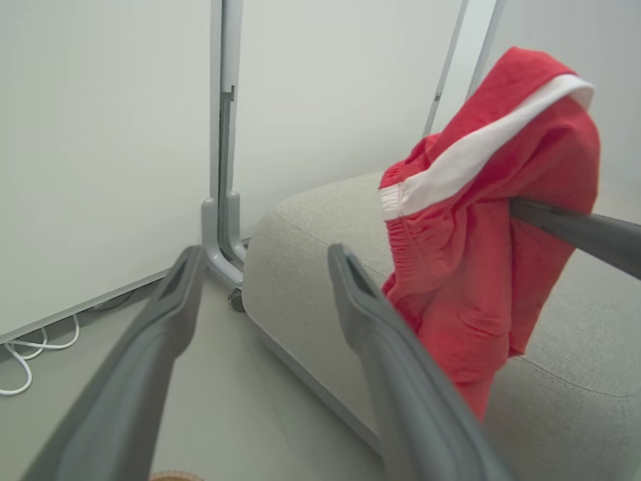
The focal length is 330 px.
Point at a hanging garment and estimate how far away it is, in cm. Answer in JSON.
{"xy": [483, 220], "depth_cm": 17.3}
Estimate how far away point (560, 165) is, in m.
0.149
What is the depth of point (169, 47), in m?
0.602
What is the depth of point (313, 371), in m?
0.527
